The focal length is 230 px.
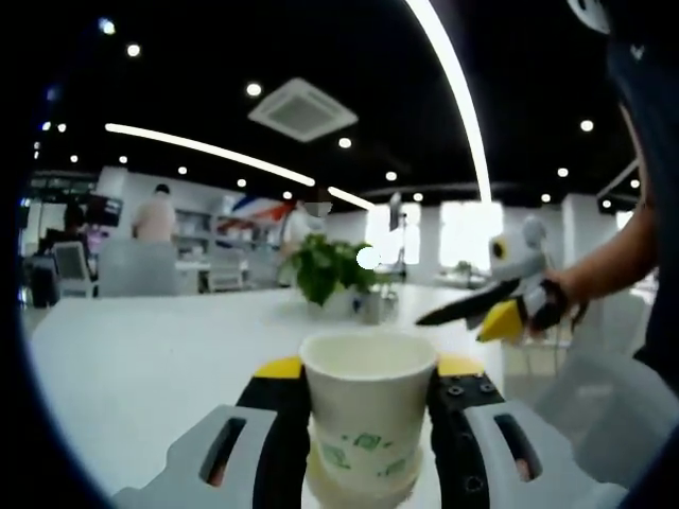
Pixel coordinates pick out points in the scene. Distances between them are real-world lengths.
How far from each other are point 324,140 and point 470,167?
275.2 cm

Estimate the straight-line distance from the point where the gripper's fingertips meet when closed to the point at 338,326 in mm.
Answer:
599

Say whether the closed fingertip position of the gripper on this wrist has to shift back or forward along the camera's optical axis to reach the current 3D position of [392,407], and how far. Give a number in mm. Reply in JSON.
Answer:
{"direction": "back", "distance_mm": 52}

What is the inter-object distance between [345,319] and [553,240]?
5439 mm

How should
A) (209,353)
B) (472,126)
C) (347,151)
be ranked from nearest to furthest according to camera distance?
(209,353) → (472,126) → (347,151)

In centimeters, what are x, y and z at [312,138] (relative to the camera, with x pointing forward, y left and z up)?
(254.5, 64.3, 156.6)

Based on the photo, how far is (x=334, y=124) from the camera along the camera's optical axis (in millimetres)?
2233

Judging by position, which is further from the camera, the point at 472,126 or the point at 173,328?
the point at 472,126

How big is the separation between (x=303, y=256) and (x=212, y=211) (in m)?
4.969

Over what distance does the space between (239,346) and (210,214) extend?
16.778ft

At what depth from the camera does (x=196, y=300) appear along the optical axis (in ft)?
2.525

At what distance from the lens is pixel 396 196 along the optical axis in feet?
6.924

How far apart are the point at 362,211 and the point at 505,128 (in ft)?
15.488

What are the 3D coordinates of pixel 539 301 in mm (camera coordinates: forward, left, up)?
(166, -170, -39)

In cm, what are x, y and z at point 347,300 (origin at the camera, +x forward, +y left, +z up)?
(79.3, 5.4, -14.1)

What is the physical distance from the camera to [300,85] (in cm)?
153.4

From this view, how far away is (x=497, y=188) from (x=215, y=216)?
6.311m

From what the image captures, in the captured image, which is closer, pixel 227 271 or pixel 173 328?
pixel 173 328

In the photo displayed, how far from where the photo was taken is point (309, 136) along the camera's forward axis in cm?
248.2

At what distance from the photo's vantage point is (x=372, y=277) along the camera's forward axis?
29.38 inches

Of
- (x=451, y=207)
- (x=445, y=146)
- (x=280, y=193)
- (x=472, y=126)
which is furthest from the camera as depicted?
(x=280, y=193)

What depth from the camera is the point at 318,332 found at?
619 mm

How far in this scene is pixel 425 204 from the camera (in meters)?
5.634

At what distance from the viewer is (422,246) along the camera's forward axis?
5592mm

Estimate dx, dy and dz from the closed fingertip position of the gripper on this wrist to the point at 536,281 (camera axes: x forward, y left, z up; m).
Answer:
(0.072, -0.196, 0.027)

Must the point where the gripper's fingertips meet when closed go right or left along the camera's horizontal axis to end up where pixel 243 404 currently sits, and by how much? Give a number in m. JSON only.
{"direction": "left", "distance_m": 0.042}

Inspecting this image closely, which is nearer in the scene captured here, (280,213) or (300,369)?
(300,369)
